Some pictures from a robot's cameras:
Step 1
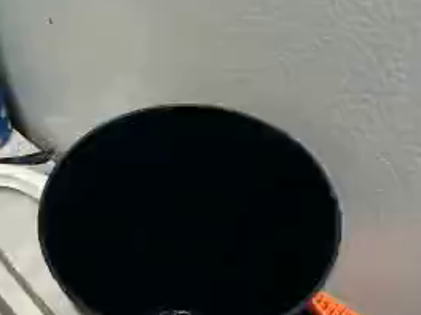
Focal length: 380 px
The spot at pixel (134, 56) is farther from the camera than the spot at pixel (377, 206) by 0.048 meters.
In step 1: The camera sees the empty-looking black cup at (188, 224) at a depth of 0.178 meters.
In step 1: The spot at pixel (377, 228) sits 0.156 meters from the camera.
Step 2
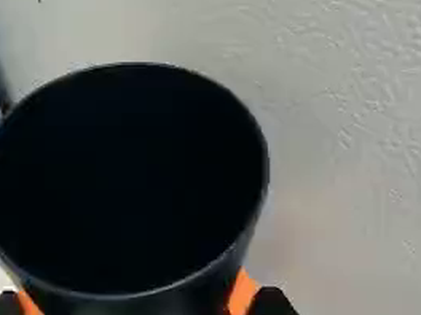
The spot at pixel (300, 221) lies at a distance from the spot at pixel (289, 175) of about 0.024 meters.
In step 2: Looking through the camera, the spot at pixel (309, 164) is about 0.156 meters away.
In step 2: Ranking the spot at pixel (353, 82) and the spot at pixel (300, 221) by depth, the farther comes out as the spot at pixel (300, 221).
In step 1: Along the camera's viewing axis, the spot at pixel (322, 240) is 0.117 meters out.
